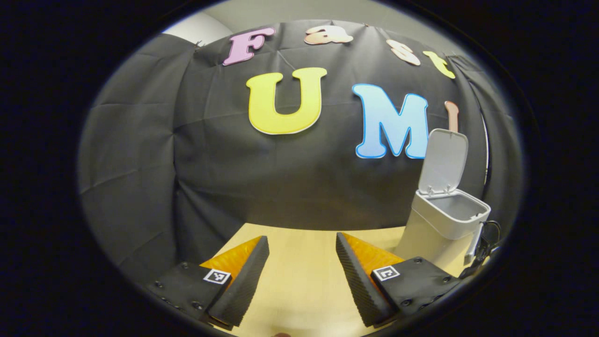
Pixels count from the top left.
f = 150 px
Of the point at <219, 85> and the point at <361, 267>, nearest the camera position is the point at <361, 267>.
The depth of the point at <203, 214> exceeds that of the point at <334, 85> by 16.1 cm.
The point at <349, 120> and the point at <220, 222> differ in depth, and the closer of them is the point at <349, 120>.
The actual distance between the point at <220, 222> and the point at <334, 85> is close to 92.7 cm.
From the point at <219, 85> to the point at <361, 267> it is 88.1 cm.
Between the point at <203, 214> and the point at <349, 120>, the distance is 89.9 cm.
